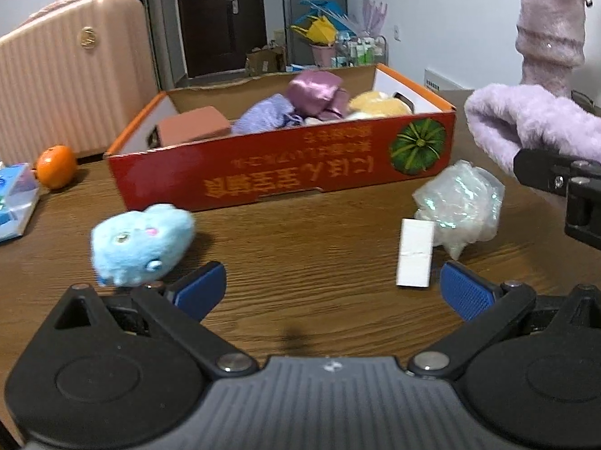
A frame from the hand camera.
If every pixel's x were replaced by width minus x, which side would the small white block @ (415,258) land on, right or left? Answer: left
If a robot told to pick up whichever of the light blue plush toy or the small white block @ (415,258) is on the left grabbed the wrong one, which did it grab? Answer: the small white block
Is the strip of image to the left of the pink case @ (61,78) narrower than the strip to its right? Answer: yes
